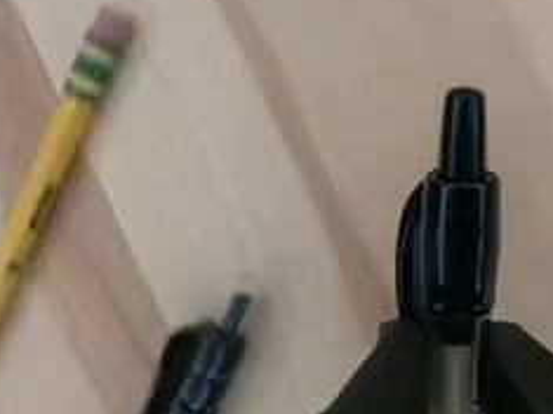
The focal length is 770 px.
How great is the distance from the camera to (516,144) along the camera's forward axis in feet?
0.484

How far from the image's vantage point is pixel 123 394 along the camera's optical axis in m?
0.173

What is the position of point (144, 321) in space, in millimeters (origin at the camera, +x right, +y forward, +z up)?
(-28, 171, -25)

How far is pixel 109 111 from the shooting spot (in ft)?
0.565

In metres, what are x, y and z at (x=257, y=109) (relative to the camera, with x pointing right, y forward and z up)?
(-0.003, 0.163, 0.021)

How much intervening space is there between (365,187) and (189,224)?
3.9 cm

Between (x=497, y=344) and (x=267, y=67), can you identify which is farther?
(x=267, y=67)

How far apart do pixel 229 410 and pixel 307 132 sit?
0.062 m

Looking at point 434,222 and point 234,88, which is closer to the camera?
point 434,222

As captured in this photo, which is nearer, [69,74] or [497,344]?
[497,344]

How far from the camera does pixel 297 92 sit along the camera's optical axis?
160 millimetres

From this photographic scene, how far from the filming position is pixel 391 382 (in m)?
0.082

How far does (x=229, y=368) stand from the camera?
0.523ft

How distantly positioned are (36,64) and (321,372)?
0.303 feet

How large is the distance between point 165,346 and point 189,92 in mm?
54

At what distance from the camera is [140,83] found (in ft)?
0.558

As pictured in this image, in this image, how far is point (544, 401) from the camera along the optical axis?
75 millimetres

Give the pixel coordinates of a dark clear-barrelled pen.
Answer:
[450,241]
